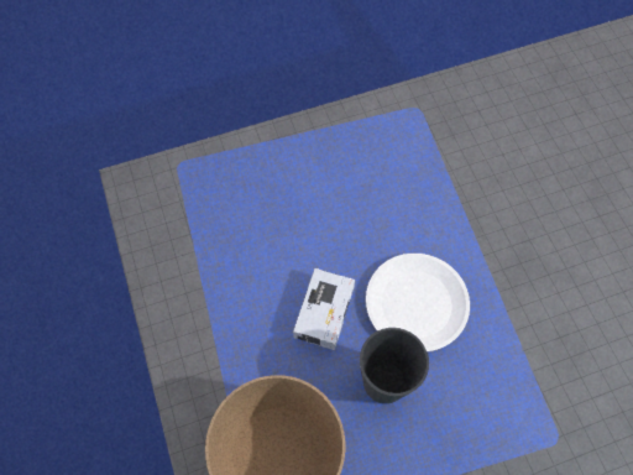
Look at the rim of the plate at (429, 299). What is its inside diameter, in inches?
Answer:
approx. 4.8 inches
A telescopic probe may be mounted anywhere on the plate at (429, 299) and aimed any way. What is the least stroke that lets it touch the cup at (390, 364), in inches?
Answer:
approx. 0.6 inches
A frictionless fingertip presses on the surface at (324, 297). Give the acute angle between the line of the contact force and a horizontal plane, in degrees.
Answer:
approx. 90 degrees
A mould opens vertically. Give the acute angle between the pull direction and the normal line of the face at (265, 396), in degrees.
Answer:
approx. 77 degrees
